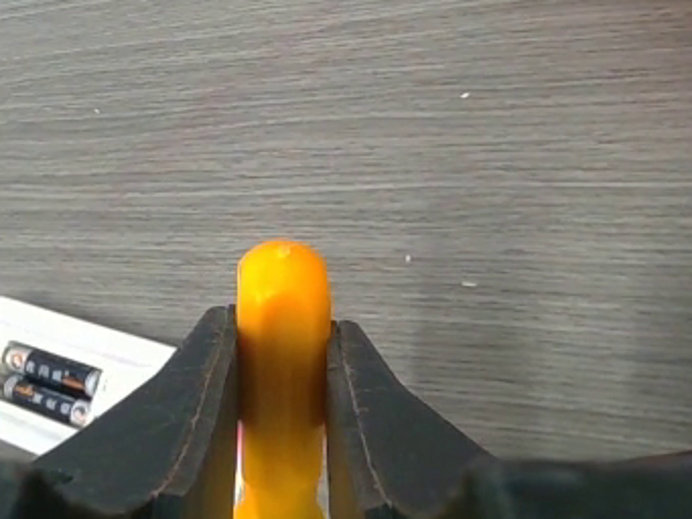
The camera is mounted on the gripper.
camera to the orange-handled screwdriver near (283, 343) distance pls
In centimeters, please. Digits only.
12.8
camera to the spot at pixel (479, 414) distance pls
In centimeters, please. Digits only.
23.5
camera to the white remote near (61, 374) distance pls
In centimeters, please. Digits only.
26.9
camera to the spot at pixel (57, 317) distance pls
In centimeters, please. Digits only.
28.1
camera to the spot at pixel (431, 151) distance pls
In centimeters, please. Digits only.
26.4
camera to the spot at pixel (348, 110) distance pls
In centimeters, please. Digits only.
28.0
